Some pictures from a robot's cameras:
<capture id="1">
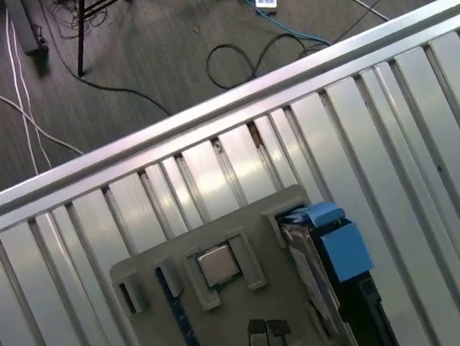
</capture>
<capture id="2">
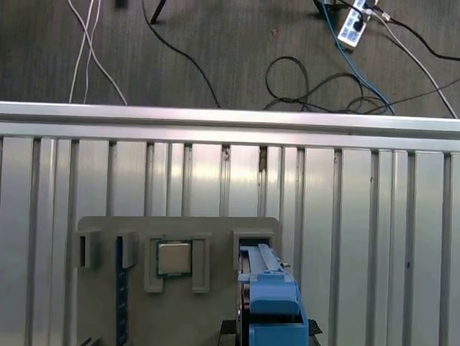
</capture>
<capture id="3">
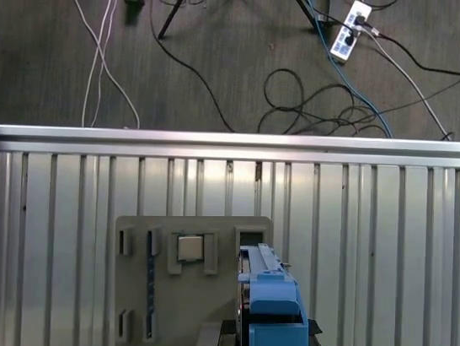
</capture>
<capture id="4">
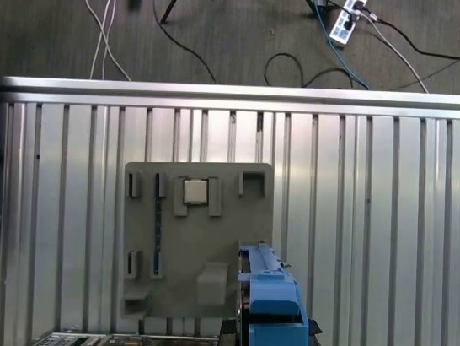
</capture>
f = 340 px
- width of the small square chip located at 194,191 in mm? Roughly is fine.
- 32 millimeters
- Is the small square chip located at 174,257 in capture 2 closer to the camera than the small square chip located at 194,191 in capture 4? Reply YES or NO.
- YES
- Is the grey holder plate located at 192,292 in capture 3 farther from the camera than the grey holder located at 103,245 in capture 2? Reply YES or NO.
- YES
